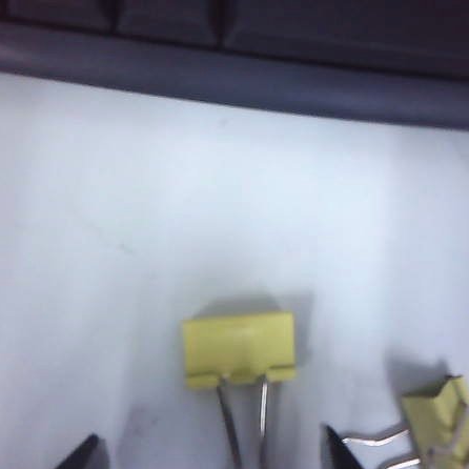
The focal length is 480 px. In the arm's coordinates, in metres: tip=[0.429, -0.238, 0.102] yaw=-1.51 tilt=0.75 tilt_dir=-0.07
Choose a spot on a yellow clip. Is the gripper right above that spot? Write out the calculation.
Yellow clip: pixel (239, 349)
Where the gripper would land: (210, 435)
Offset right in the picture ~ 0.004 m
Offset up in the picture ~ 0.019 m
Picture right, in the arm's axes = (cos(yaw), sin(yaw)) = (cos(-1.51), sin(-1.51)) = (0.061, -0.998)
Picture up, in the arm's axes = (-sin(yaw), cos(yaw)) = (0.998, 0.061)
Move = offset right * picture right + offset up * picture up = 0.004 * (0.061, -0.998) + 0.019 * (0.998, 0.061) = (0.019, -0.003) m
Goal = tip + move = (0.429, -0.238) + (0.019, -0.003) = (0.448, -0.241) m
Distance to move = sqrt(0.019**2 + (-0.003)**2) = 0.019 m
Lined up (within 0.02 m)? 0.019 < 0.02, so yes
